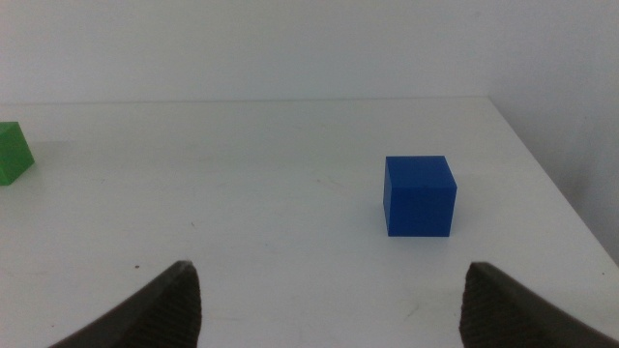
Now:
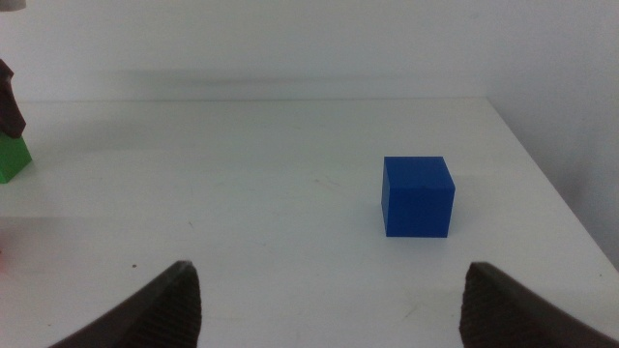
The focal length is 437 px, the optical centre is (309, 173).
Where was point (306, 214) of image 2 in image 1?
[307, 214]
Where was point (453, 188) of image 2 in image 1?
[454, 187]
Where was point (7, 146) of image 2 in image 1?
[9, 147]
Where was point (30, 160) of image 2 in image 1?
[33, 162]
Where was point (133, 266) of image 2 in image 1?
[136, 267]
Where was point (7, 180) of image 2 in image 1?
[9, 182]
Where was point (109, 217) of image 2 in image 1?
[111, 219]
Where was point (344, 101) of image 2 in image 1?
[346, 102]
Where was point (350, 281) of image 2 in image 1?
[352, 281]
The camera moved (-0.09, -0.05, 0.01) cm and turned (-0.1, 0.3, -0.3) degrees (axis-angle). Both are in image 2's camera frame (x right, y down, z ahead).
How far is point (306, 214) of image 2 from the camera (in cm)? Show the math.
In image 1: (307, 214)
Lens distortion: small
Corrected for the turn = (307, 214) rotated by (0.1, -0.3, 0.3) degrees = (304, 213)
Parallax in x = 304 - 306 = -2 px, too small to triangulate
Estimated depth ≈ 40.4 cm
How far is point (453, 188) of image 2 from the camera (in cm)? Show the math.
In image 1: (454, 187)
Lens distortion: small
Corrected for the turn = (454, 187) rotated by (0.1, -0.3, 0.3) degrees = (451, 187)
Parallax in x = 451 - 453 = -2 px, too small to triangulate
Estimated depth ≈ 34.3 cm
